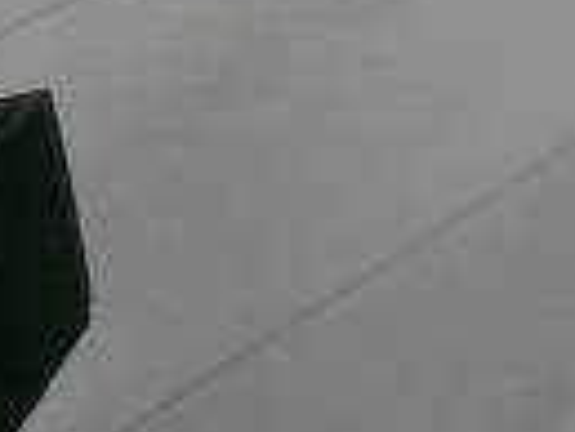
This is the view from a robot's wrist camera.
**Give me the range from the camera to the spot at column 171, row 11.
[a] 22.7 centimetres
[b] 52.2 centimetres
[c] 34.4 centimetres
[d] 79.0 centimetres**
a

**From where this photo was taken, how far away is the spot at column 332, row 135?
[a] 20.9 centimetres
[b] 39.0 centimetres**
a

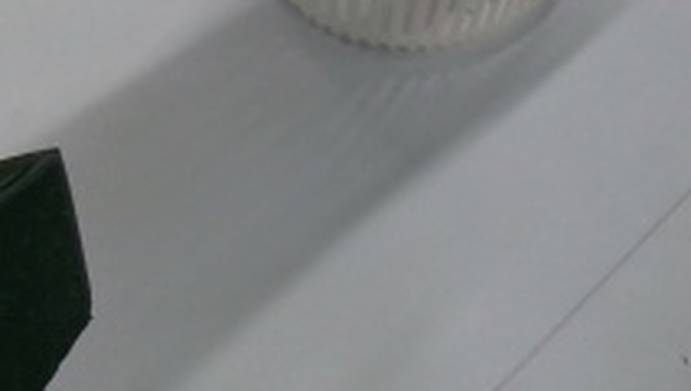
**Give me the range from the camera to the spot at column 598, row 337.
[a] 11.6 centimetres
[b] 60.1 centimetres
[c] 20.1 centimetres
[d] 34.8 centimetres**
c

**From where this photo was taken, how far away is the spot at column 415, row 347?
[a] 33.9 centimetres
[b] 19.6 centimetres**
b

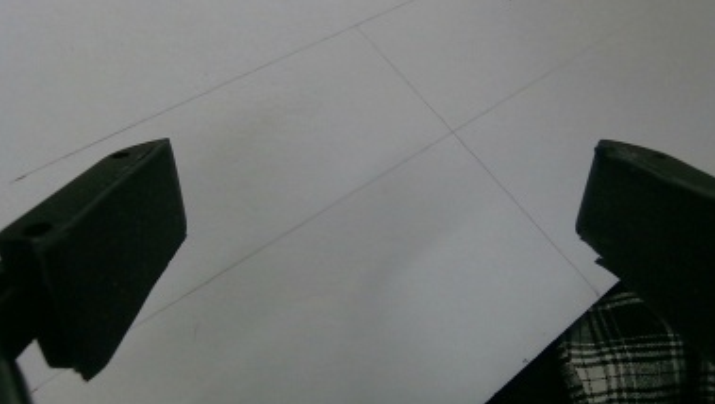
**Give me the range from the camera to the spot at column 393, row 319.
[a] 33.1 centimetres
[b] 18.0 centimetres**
b

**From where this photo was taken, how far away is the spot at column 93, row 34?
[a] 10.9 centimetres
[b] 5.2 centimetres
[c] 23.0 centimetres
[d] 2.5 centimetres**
c

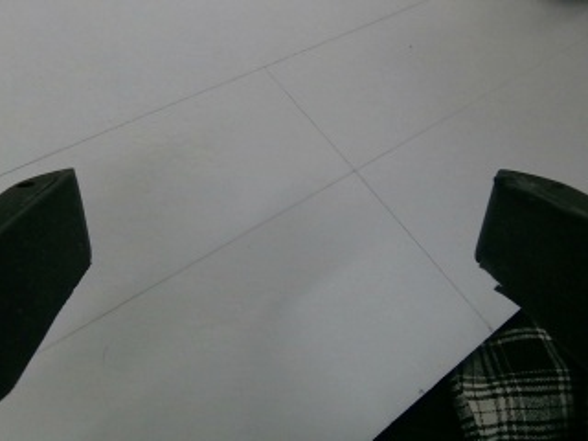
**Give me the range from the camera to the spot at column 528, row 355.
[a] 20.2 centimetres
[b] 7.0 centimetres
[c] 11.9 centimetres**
a

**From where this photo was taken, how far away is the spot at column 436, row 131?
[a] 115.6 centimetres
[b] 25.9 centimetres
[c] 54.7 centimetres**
b

